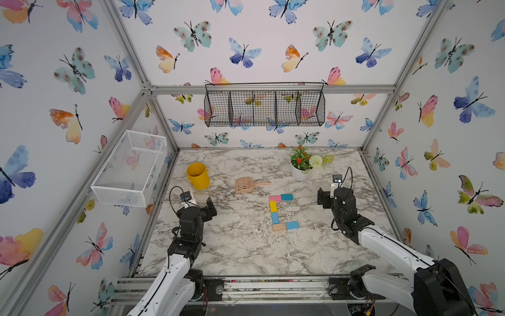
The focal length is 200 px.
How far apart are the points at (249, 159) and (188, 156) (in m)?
0.371
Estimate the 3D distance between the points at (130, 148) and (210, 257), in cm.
56.1
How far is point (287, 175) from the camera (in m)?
1.105
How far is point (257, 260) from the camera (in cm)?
82.8
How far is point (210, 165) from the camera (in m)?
1.152
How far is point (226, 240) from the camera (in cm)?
88.0
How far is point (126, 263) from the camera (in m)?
0.830
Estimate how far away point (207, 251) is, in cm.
85.0
